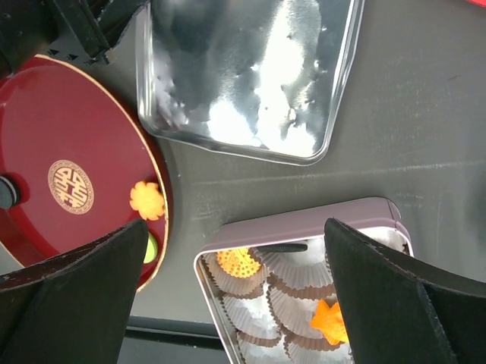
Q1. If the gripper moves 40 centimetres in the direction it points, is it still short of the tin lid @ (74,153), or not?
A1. no

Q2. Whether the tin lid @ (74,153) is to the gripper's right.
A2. no

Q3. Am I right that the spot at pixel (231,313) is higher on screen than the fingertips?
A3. No.

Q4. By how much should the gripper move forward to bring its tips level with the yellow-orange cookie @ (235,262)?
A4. 5.4 centimetres ahead.

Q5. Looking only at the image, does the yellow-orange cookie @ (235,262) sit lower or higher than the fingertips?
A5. In the image, the yellow-orange cookie @ (235,262) appears lower than the fingertips.

